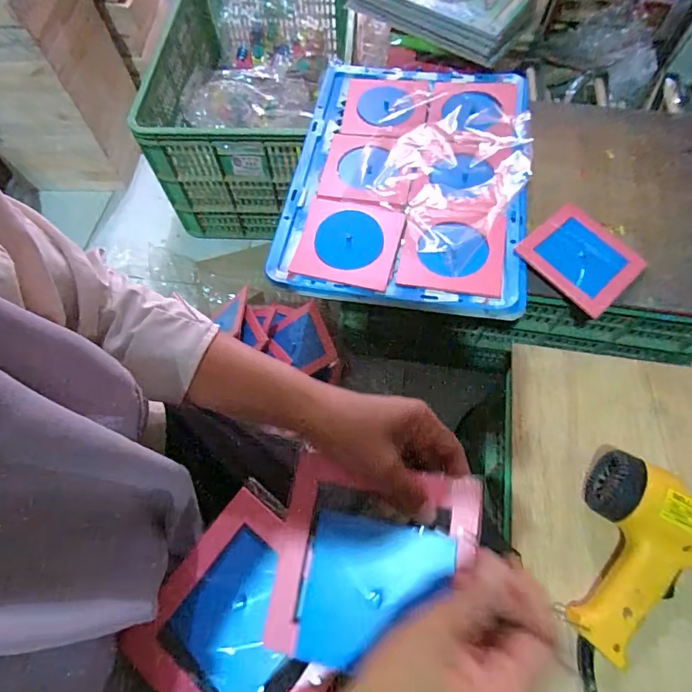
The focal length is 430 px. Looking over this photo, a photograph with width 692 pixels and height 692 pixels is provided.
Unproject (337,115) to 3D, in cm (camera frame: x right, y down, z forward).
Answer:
(-1.5, -40.8, 76.2)

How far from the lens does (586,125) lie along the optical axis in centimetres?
72.6

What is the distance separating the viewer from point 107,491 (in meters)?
0.242

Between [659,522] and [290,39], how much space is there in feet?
4.228

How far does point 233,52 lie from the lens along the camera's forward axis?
113.6 cm

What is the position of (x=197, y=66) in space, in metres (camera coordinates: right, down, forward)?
(-0.366, -0.691, 1.061)

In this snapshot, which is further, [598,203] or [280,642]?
[598,203]

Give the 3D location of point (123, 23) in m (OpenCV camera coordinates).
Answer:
(-0.546, -0.790, 1.051)

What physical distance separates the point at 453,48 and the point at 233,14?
2.115ft

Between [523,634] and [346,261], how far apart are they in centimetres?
47.6

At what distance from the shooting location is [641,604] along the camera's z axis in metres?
0.415

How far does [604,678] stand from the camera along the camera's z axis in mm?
422

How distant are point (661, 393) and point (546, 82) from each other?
43.00 inches

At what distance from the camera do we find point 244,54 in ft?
3.689

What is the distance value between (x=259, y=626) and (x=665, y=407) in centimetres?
51.3

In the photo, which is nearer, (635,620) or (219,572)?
(219,572)

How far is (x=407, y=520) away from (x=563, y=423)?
0.304 metres

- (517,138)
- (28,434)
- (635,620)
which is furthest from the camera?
(517,138)

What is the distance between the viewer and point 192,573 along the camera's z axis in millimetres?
348

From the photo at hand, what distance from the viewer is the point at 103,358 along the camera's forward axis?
0.800ft

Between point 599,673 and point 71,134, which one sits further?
point 71,134

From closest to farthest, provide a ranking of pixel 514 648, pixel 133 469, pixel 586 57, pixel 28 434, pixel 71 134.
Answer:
pixel 28 434
pixel 514 648
pixel 133 469
pixel 71 134
pixel 586 57

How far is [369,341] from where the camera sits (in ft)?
2.867
